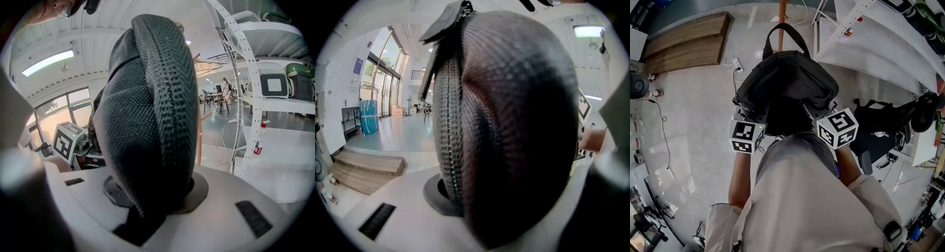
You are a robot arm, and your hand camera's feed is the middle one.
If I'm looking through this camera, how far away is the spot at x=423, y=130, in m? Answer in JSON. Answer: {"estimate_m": 2.032}
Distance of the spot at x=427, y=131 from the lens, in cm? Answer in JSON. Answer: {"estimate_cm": 197.6}
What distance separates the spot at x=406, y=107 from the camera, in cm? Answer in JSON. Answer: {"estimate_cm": 375.8}
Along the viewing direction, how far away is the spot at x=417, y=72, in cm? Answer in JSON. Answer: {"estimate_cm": 397.0}
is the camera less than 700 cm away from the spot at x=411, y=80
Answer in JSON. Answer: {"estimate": true}
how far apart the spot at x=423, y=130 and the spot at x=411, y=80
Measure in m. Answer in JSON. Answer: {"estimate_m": 4.813}
